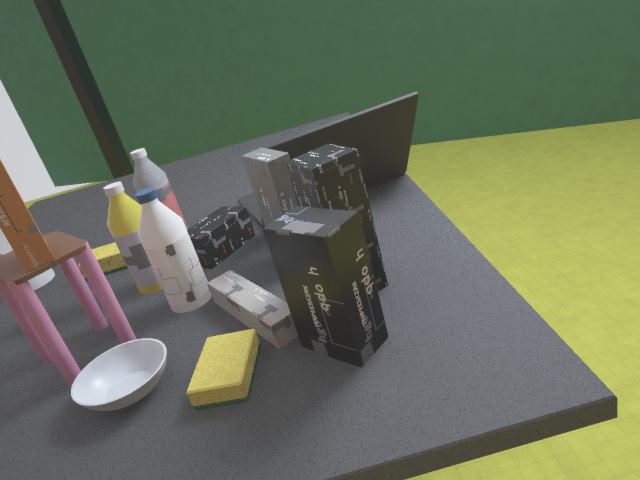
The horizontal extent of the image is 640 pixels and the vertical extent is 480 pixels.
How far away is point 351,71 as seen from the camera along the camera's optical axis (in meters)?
3.62

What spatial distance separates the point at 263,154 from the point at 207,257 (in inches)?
9.17

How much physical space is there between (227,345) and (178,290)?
18.7 centimetres

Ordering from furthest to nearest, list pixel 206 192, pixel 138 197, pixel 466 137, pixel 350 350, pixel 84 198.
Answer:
pixel 466 137, pixel 84 198, pixel 206 192, pixel 138 197, pixel 350 350

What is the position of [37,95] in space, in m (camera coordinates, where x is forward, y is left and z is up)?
(4.931, 2.705, 1.383)

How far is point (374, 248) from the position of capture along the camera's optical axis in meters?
0.71

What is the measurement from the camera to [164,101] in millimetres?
4381

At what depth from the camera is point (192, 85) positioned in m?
4.19

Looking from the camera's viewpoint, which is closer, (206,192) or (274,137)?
(206,192)

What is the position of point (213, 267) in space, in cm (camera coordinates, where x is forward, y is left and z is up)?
(93.5, 19.3, -5.0)

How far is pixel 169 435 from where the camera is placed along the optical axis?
580 mm

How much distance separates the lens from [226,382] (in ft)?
1.93

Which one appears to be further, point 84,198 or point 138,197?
point 84,198

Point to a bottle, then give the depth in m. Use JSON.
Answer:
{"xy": [171, 254], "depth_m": 0.776}

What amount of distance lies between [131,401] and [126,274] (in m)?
0.44

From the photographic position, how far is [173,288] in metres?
0.80

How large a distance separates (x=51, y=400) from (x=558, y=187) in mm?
2465

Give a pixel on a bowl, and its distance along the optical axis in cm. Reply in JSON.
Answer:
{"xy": [120, 375], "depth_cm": 69.7}

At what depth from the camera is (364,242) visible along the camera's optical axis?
0.57 metres
